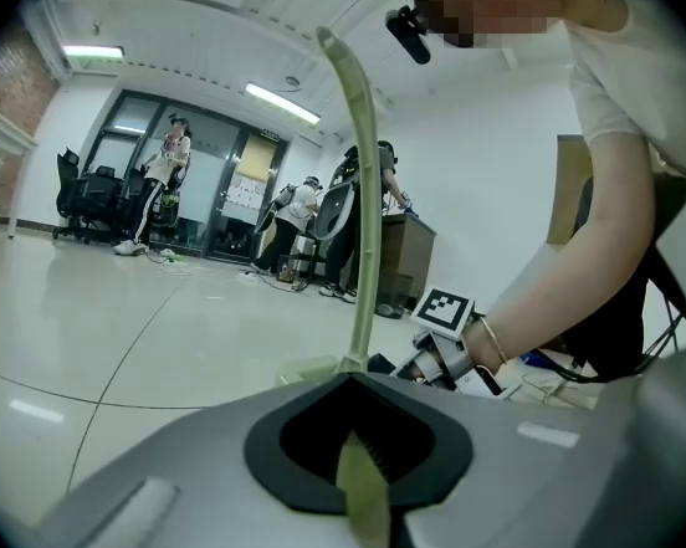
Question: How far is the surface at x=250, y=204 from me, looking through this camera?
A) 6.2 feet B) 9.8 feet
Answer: B

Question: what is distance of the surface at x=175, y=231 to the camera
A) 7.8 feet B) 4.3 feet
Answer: A

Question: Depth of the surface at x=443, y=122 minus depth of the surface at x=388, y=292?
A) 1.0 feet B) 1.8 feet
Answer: B

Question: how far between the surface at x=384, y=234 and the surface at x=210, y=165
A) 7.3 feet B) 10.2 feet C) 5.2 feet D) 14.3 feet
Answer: B

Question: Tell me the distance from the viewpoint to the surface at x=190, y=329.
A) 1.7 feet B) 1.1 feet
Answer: B

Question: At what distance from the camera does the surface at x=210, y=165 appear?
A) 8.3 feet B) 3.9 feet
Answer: A

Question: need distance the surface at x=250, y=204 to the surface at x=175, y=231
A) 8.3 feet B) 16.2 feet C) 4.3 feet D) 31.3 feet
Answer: C

